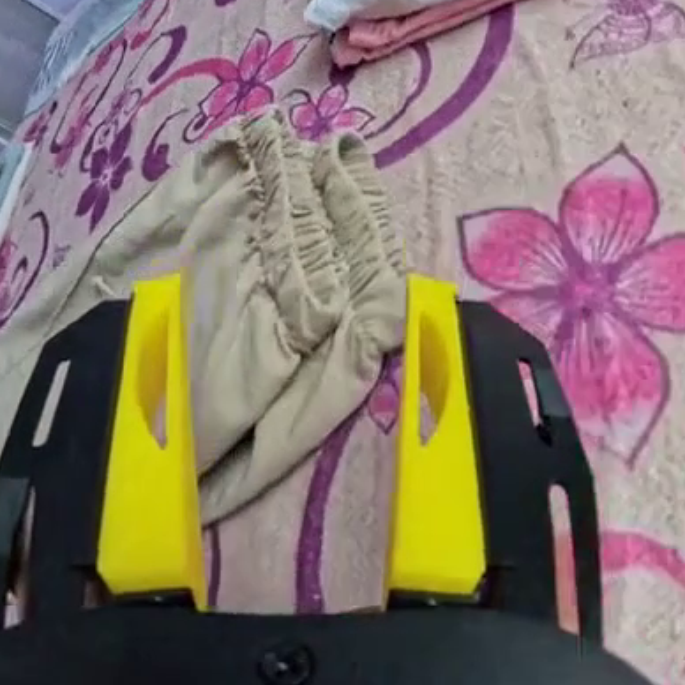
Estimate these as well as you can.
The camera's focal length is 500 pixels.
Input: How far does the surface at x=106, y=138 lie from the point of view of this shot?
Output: 21.6 inches
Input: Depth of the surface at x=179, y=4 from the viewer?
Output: 21.7 inches
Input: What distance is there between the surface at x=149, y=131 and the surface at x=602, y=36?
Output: 17.2 inches
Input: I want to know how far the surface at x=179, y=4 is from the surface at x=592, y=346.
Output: 26.4 inches
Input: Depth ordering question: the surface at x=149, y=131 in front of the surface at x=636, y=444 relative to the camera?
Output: No
